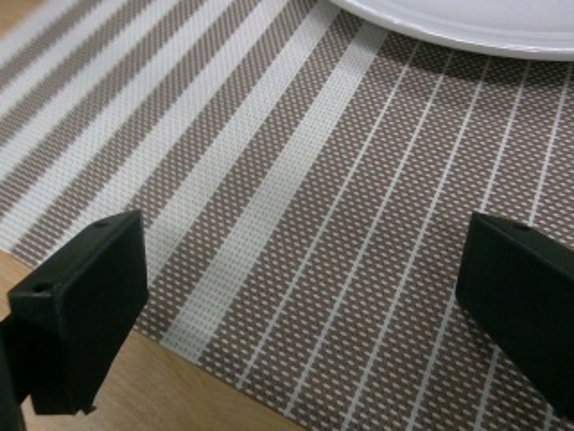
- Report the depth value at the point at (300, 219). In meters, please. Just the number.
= 0.115
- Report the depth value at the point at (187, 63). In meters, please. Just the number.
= 0.149
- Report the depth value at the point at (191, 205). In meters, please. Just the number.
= 0.118
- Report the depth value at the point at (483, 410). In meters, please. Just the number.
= 0.090
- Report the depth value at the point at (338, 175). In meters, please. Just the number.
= 0.122
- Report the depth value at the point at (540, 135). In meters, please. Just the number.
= 0.127
